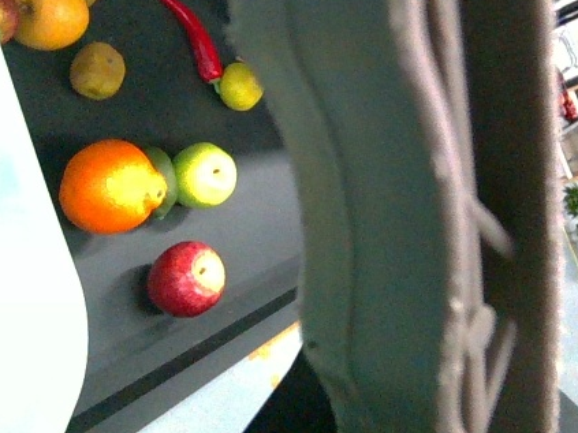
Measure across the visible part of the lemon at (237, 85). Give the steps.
Real span ≈ 6.4 cm
Edges: (226, 69), (251, 106)
Span in pixels = √((251 - 226)² + (106 - 69)²) = 45 px
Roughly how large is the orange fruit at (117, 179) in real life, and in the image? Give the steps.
Real span ≈ 9.1 cm
Edges: (74, 223), (144, 153)
Span in pixels = √((144 - 74)² + (223 - 153)²) = 99 px
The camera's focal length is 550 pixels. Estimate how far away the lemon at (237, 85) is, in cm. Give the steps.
Distance = focal length · real span / span in pixels = 550 · 6.4 / 45 = 78.2 cm
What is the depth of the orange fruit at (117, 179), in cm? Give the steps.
Distance = focal length · real span / span in pixels = 550 · 9.1 / 99 = 50.6 cm
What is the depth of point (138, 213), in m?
0.530
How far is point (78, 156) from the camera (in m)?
0.527
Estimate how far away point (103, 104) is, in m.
0.629
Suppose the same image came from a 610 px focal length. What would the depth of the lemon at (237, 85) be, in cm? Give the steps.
Distance = focal length · real span / span in pixels = 610 · 6.4 / 45 = 86.8 cm
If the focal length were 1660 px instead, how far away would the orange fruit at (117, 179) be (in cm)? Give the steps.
Distance = focal length · real span / span in pixels = 1660 · 9.1 / 99 = 152.6 cm
